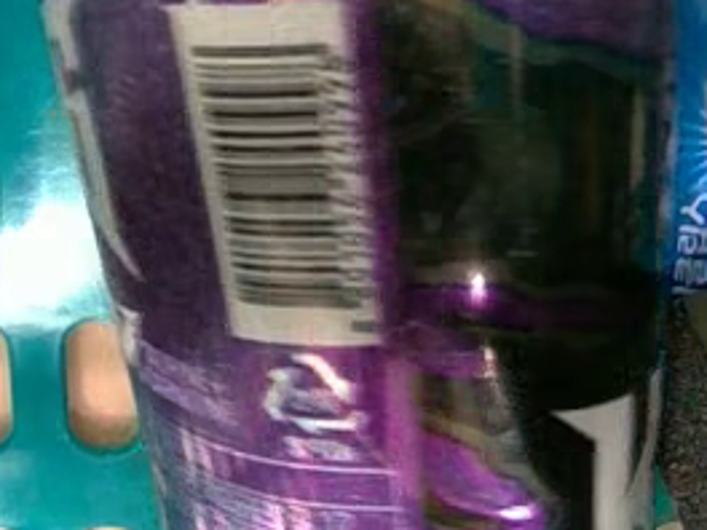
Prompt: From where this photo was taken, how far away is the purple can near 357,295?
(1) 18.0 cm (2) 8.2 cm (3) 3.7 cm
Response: (2) 8.2 cm

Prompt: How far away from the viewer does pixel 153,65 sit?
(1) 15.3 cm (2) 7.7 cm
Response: (2) 7.7 cm

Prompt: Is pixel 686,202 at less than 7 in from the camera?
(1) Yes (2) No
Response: (1) Yes

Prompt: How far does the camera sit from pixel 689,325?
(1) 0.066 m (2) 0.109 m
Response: (2) 0.109 m

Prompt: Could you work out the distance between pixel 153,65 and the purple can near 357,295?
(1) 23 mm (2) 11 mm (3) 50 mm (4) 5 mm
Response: (1) 23 mm

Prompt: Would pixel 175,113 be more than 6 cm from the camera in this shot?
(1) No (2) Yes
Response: (2) Yes

